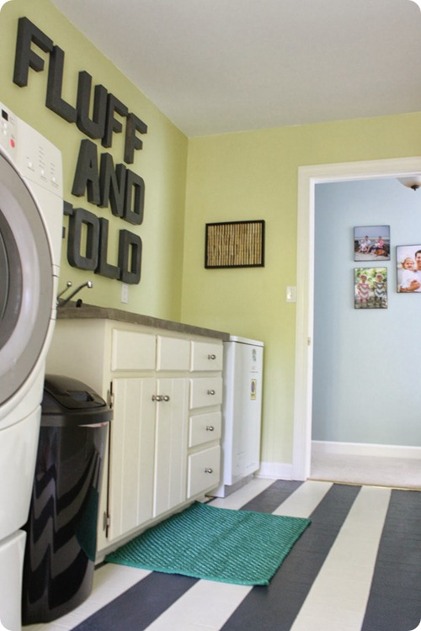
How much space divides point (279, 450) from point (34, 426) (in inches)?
97.8

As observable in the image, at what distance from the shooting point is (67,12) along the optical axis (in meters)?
2.61

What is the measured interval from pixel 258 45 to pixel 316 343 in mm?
2791

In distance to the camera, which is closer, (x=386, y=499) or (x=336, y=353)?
(x=386, y=499)

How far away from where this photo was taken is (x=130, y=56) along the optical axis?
117 inches

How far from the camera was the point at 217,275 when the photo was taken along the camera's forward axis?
386 centimetres

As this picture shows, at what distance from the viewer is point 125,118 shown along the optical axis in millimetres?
3154

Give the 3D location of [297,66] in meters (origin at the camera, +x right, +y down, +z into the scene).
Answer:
(0.46, -1.30, 3.03)

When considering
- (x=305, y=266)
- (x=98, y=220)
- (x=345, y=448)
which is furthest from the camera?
(x=345, y=448)

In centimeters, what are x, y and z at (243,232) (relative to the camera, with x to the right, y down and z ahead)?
(22, -55, 381)

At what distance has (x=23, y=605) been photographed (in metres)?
1.42

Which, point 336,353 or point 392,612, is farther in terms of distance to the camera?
point 336,353

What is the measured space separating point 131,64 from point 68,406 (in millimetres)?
2194

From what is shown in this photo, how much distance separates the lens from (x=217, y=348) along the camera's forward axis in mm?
2879

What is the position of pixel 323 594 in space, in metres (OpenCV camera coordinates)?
(0.33, 0.81, 1.69)

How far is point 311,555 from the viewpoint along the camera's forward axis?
80.7 inches

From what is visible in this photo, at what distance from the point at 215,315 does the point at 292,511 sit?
4.89ft

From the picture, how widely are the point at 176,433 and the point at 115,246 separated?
1.17m

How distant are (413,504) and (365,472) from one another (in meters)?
0.91

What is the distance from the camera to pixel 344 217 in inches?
199

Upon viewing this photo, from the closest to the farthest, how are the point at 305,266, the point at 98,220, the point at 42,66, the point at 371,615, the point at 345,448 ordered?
the point at 371,615 < the point at 42,66 < the point at 98,220 < the point at 305,266 < the point at 345,448

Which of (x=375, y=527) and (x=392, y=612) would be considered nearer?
(x=392, y=612)

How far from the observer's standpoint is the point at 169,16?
261 centimetres
